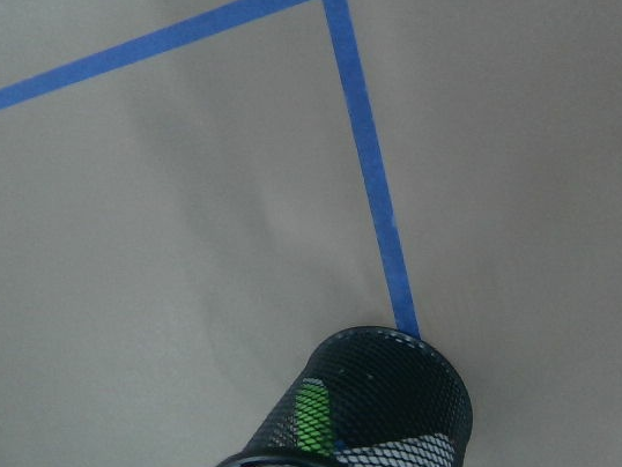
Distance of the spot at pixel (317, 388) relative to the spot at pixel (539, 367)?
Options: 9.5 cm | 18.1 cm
9.5 cm
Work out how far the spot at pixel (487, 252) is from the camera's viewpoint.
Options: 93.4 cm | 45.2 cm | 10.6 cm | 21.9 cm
21.9 cm
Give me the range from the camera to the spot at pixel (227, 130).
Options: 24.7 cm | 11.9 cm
24.7 cm
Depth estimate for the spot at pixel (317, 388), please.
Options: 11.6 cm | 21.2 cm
21.2 cm
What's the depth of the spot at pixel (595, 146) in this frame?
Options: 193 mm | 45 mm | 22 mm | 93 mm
193 mm
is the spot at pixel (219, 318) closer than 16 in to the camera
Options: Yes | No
Yes
